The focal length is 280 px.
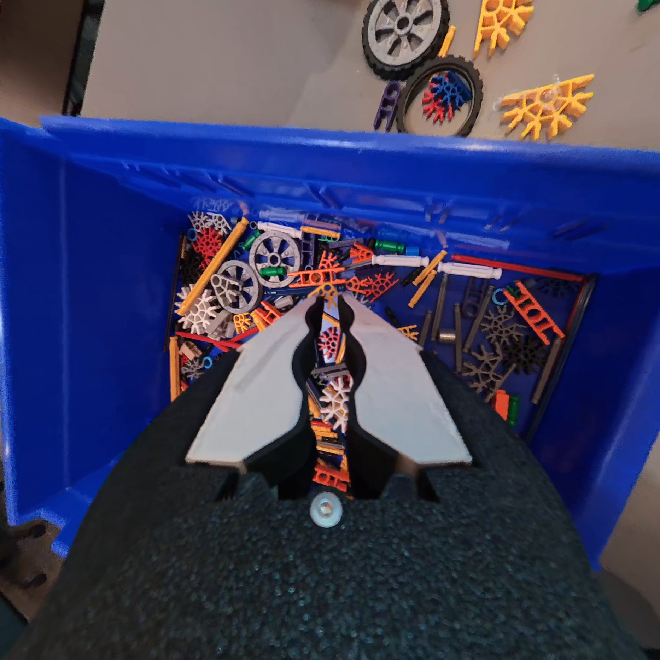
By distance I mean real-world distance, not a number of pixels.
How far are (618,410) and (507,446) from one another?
9.1 centimetres

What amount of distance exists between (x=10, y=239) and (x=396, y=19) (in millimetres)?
229

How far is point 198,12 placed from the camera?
0.19 meters

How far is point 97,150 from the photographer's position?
12.6 centimetres

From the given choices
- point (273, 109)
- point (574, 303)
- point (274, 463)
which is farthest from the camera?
point (273, 109)

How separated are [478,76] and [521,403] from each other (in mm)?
178

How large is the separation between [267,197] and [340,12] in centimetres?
12.9

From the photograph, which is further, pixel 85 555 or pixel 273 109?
pixel 273 109

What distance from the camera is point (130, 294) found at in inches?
7.55

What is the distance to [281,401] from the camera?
0.254 feet

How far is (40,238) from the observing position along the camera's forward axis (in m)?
0.14

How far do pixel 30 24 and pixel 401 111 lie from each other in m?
0.32

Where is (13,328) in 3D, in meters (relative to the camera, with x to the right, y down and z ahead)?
(-0.158, -0.001, 0.144)

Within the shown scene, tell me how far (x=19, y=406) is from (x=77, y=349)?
0.123ft

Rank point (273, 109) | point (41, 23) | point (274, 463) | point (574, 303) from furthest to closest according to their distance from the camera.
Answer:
point (41, 23)
point (273, 109)
point (574, 303)
point (274, 463)

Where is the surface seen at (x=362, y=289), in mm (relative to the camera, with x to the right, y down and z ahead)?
(21, -26, 184)

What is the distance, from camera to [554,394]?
0.16 m

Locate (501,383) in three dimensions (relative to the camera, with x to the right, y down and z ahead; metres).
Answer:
(0.099, 0.030, 0.163)

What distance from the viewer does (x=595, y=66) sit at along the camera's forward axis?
136 millimetres

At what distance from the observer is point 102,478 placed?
196 millimetres

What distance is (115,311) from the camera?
186 millimetres

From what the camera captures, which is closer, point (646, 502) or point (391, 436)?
point (391, 436)
